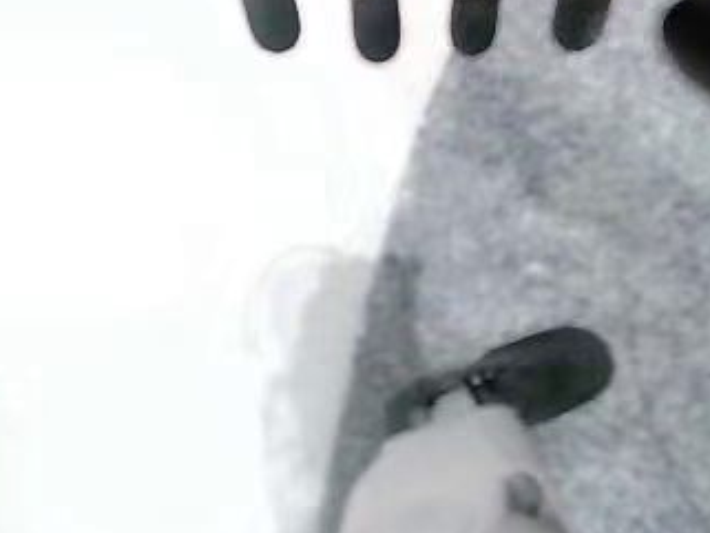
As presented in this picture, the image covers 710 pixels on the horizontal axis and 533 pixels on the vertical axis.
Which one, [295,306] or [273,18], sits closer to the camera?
[273,18]

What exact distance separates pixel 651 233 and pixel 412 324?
22.3 centimetres

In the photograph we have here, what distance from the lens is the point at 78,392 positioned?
67.9cm

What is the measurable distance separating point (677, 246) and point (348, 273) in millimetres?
291

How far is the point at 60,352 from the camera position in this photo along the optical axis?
686 mm

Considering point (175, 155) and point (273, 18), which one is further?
point (175, 155)

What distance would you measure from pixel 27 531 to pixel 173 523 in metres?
0.14

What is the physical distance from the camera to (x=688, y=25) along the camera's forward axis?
5.5cm

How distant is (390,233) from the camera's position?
0.63 metres

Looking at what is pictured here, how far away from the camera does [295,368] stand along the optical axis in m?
0.64

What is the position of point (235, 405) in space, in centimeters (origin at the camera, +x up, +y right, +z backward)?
(-12.5, -10.6, -64.8)

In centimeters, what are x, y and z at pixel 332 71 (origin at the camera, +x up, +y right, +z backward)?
(19.4, -2.0, -67.1)

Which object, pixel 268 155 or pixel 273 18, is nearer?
pixel 273 18

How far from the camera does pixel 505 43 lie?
0.63m

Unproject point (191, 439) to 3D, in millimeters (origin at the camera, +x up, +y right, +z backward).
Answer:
(-154, -146, -653)

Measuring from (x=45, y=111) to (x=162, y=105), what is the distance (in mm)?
123

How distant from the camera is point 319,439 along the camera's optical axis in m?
0.62

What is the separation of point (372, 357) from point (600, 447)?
0.21m

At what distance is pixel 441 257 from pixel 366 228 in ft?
0.25

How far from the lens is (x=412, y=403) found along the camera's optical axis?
0.61 meters

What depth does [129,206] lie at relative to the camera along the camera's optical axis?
69.4 cm
